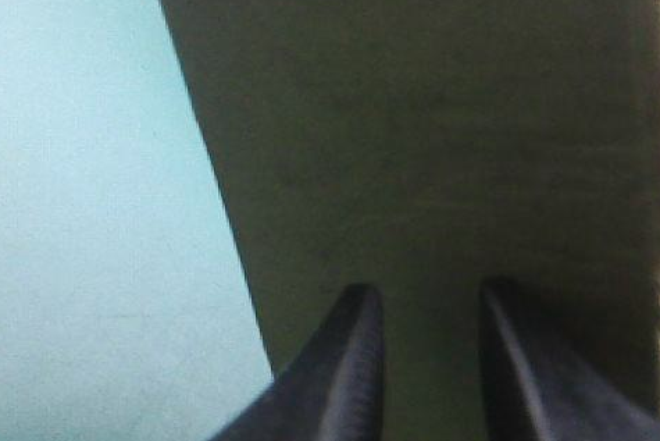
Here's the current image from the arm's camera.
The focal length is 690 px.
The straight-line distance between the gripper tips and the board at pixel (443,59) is 0.048 m.
